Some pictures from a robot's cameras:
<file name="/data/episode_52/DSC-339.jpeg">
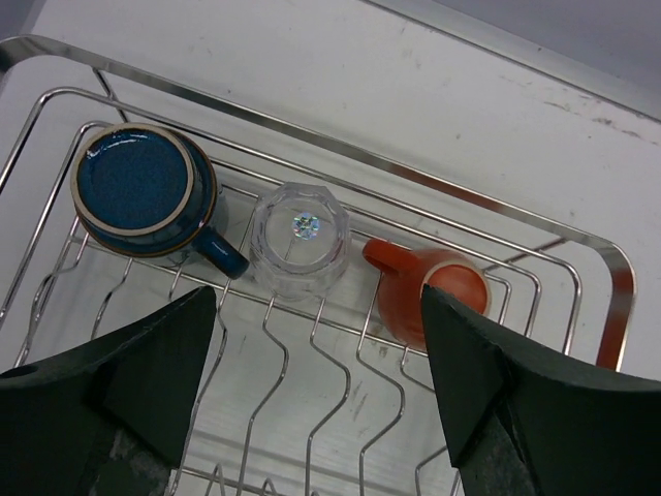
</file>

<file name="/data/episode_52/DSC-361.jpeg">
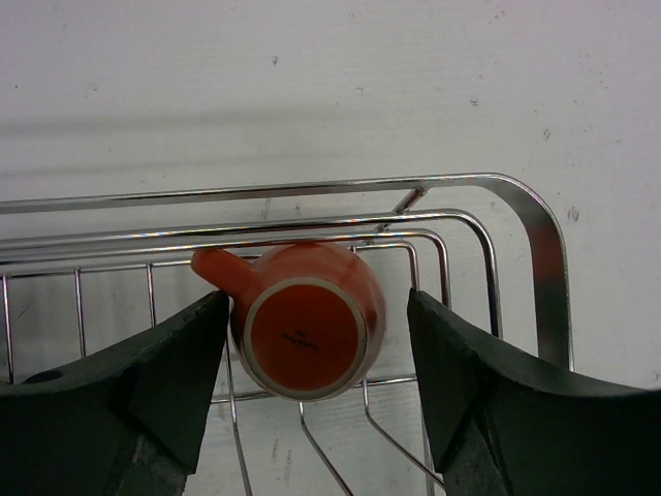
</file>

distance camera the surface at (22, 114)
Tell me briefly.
I'd say 191 mm.

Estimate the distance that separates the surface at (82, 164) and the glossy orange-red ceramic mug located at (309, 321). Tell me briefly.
Roughly 147 mm.

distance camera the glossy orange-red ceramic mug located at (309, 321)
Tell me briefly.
Roughly 129 mm from the viewpoint.

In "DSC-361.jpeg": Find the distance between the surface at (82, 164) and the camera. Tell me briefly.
Estimated at 194 mm.

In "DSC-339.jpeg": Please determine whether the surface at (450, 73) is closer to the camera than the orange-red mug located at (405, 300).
No.

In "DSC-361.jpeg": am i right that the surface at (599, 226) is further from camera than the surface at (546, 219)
Yes.

